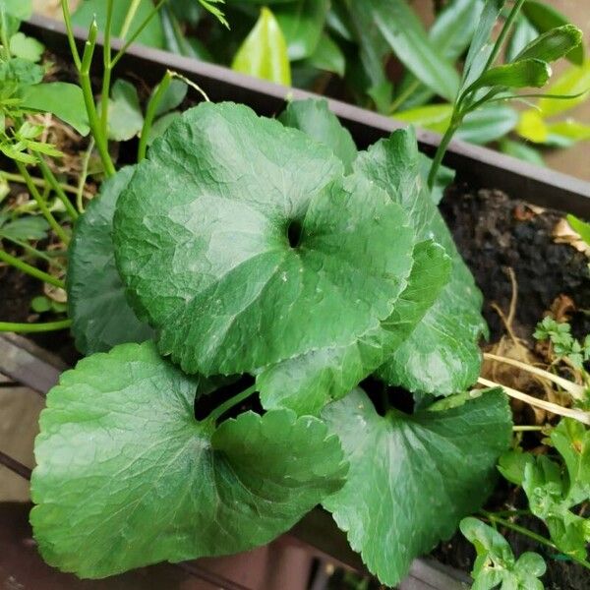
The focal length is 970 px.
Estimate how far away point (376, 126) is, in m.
0.487
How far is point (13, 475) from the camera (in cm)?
43.0
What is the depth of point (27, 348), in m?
0.429
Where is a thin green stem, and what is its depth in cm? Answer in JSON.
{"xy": [89, 99], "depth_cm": 37.8}
